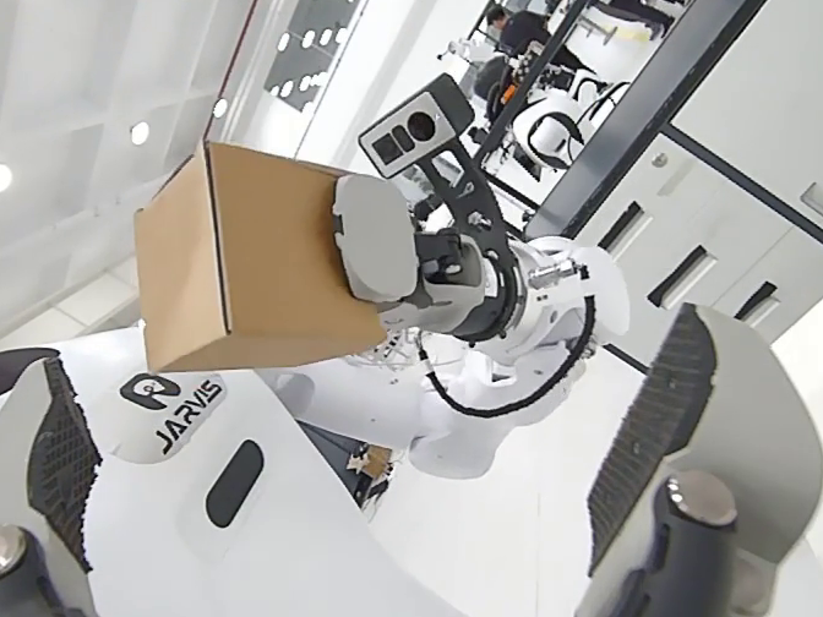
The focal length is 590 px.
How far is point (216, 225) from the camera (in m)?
0.22
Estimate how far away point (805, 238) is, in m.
0.96
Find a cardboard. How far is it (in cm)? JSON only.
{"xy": [235, 244], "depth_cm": 22.7}
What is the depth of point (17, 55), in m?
4.25
